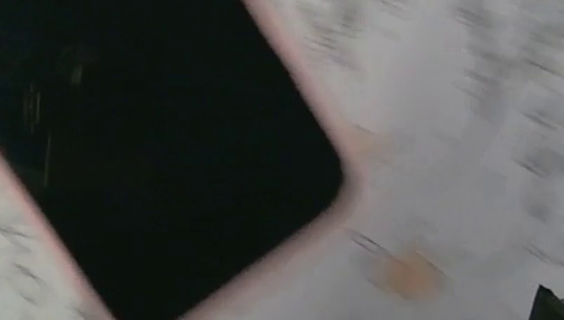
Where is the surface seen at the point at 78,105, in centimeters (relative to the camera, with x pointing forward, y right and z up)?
(14.9, -5.1, 1.4)

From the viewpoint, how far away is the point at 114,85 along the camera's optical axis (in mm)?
151

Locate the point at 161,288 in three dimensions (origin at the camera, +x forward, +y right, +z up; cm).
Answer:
(15.9, -3.2, -3.3)

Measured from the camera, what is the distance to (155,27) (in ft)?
0.500

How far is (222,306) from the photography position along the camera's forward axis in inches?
6.46

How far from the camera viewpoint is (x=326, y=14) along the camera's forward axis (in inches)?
6.47

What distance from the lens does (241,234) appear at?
164 millimetres

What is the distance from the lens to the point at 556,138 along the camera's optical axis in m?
0.187

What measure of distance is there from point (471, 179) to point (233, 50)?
0.261 feet

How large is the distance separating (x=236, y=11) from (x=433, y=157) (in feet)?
0.230

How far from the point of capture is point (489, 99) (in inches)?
7.09

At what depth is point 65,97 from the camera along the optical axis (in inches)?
5.83

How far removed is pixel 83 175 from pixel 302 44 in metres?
0.067

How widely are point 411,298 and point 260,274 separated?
0.046m

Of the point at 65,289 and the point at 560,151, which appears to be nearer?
the point at 65,289

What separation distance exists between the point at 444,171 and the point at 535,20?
0.053 meters

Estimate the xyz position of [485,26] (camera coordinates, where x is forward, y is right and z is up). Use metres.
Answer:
(0.178, 0.059, 0.039)

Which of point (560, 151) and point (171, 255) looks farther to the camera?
point (560, 151)

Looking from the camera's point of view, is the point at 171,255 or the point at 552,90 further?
the point at 552,90

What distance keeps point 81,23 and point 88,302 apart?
0.233 feet

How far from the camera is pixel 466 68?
0.581 feet
